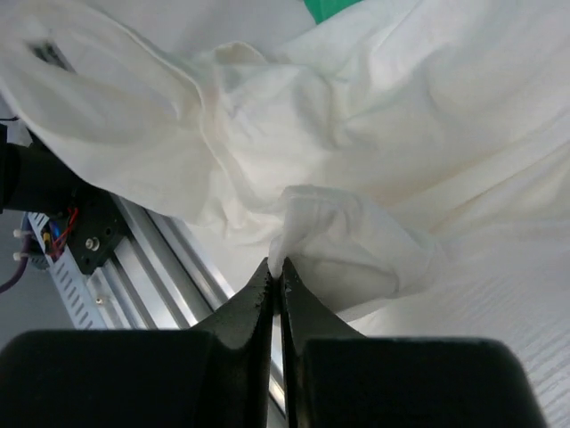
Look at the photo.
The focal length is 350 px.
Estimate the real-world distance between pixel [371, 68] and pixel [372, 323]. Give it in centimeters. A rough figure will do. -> 16 cm
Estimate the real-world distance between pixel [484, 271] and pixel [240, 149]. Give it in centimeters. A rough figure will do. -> 16 cm
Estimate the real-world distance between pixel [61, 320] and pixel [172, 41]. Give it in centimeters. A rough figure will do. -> 31 cm
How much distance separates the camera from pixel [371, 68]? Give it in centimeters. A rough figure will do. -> 21 cm
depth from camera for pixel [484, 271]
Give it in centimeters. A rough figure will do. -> 19 cm
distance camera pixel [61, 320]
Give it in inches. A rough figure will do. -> 14 in
